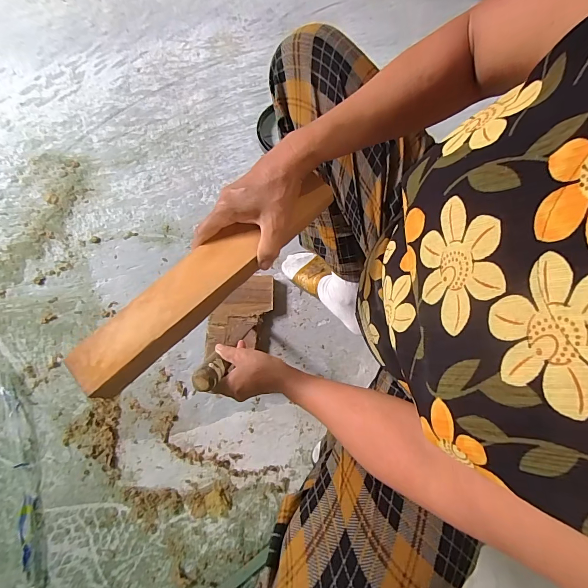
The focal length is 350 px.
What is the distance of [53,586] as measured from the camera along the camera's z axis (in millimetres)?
556

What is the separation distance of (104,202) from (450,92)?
0.696m

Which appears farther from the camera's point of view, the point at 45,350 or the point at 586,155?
the point at 45,350

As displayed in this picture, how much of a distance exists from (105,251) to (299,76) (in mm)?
526

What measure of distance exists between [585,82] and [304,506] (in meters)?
0.372

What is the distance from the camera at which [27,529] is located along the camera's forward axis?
575 millimetres

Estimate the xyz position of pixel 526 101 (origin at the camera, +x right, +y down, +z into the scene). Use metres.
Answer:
(0.145, -0.120, 0.219)

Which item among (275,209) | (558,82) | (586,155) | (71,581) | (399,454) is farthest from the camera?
(71,581)

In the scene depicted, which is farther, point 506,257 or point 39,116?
point 39,116

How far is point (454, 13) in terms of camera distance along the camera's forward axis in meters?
0.895

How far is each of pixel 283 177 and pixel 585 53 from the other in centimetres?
22.0

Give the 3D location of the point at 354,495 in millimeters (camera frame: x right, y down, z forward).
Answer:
(55, 184, 320)

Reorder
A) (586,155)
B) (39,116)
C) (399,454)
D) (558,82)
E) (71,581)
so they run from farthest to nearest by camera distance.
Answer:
(39,116)
(71,581)
(399,454)
(558,82)
(586,155)

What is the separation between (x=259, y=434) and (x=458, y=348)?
501mm

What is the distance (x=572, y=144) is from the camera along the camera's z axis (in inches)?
6.88

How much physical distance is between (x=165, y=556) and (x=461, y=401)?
0.606 meters

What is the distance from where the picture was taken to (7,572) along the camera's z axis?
559 millimetres

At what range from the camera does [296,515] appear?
328 millimetres

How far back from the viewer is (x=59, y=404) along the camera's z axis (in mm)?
639

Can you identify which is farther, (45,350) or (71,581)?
(45,350)

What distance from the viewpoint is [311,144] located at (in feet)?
1.071

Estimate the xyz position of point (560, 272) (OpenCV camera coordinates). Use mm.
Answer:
(130, -11, 171)

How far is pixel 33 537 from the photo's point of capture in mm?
571
